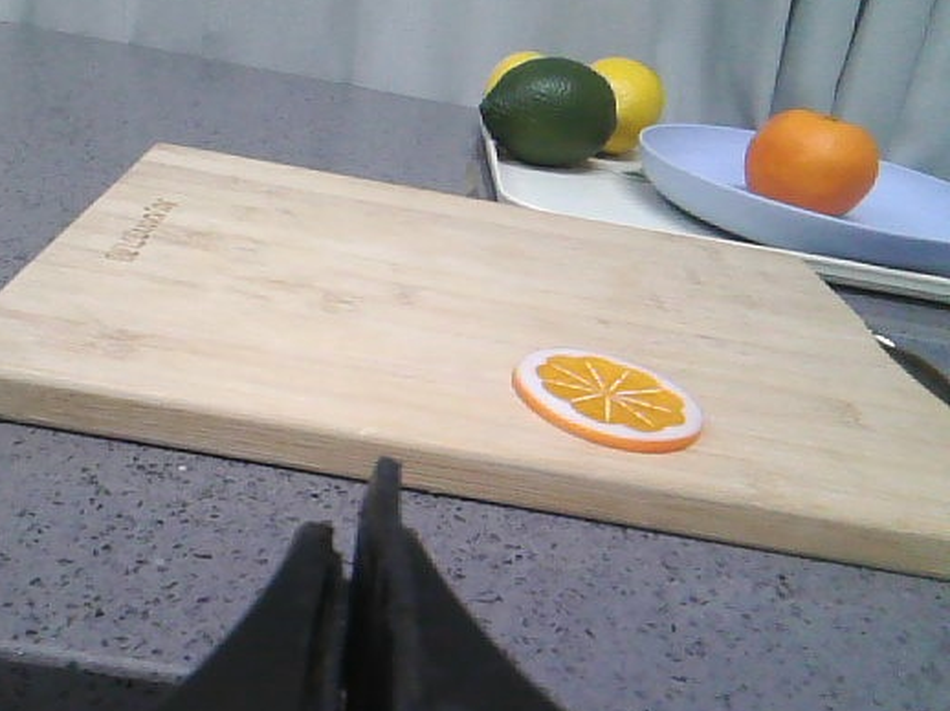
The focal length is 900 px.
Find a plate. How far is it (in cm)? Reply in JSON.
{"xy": [706, 184], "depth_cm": 49.6}
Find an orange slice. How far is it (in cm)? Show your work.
Position in the image: (609, 400)
Edges: (516, 370), (699, 431)
Span in pixels = √((699 - 516)² + (431 - 370)²) = 193 px
Physical span ≈ 5.7 cm
Distance from the camera = focal length · physical span / span in pixels = 900 · 5.7 / 193 = 26.6 cm
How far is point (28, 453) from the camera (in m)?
0.241
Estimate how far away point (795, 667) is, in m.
0.217
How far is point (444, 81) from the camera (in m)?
0.748
